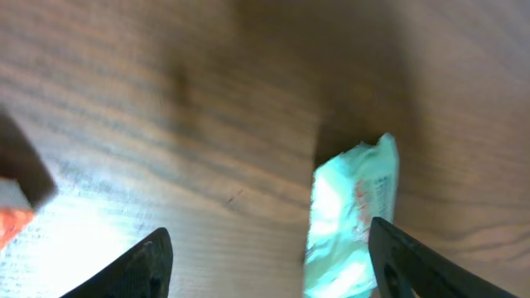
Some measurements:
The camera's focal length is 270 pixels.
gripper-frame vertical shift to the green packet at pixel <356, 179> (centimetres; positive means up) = -2.2
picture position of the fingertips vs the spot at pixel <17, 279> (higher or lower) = higher
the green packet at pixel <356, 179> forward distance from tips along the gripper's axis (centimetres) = 8.2
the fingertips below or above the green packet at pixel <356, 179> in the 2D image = below
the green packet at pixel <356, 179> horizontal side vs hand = right
